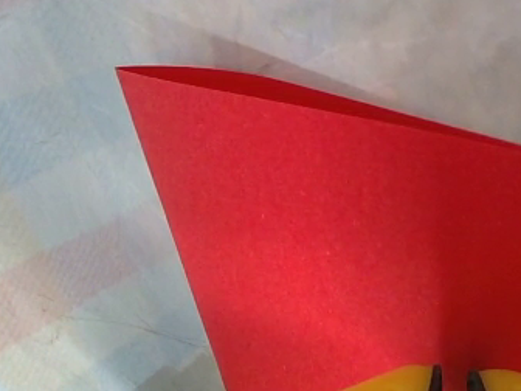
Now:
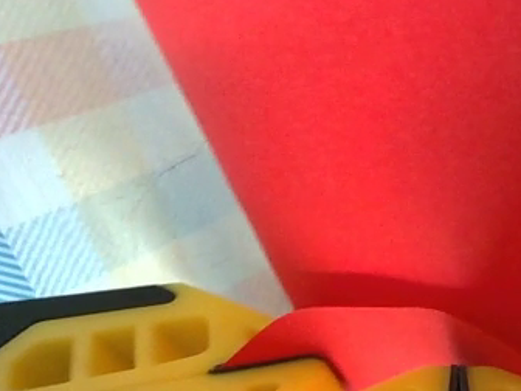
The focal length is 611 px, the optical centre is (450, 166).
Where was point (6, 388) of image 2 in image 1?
out of view
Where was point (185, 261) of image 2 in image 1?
[138, 385]
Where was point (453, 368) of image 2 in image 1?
on the gripper
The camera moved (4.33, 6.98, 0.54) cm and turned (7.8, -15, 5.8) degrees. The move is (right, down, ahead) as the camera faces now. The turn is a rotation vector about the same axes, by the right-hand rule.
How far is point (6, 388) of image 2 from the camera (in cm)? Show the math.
Same point in image 1: out of view, so can't triangulate
Depth ≈ 10.9 cm
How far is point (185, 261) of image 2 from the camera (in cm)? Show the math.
Same point in image 1: (138, 385)
Lens distortion: small
Corrected for the turn = (138, 385) rotated by (-7.8, 15, -5.8) degrees = (333, 482)
Shift in y = 482 − 261 = 221 px
Pixels from centre = 482 − 166 = 316 px
Depth = (focal length × move down − pixels from centre × move ahead) ÷ shift = (611 × 6.98 − 316 × 0.54) ÷ 221 = (4264.78 − 170.64) ÷ 221 = 4094.14 ÷ 221 = 18.5 cm
